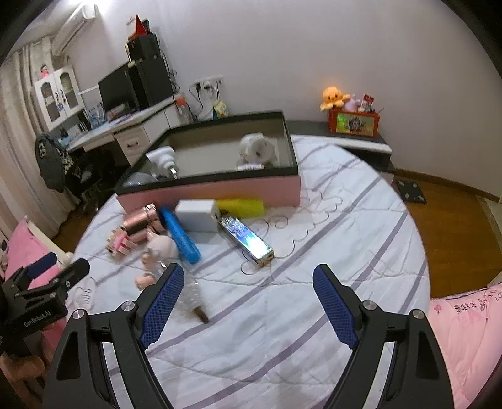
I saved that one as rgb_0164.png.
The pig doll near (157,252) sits 19.0 centimeters from the camera.
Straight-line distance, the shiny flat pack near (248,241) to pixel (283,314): 8.5 centimeters.
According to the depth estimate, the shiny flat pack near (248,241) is 20.6 centimeters from the camera.
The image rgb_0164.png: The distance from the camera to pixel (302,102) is 113.9 centimeters.
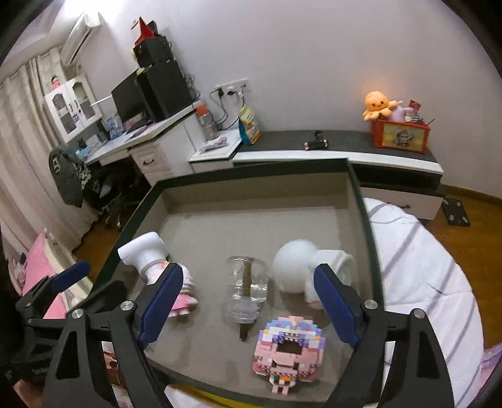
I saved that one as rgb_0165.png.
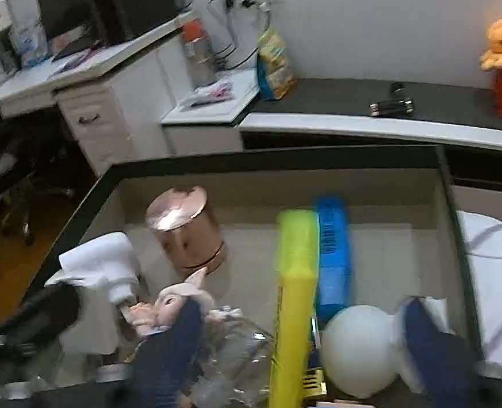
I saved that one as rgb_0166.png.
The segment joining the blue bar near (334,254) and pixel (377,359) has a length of 8.8 centimeters.
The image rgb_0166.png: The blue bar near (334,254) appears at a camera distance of 22.1 centimeters.
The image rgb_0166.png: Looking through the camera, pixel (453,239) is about 17.7 centimeters away.
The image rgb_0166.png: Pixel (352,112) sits 99.6 centimeters from the camera.
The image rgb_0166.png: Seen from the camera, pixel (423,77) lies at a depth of 106.0 centimeters.
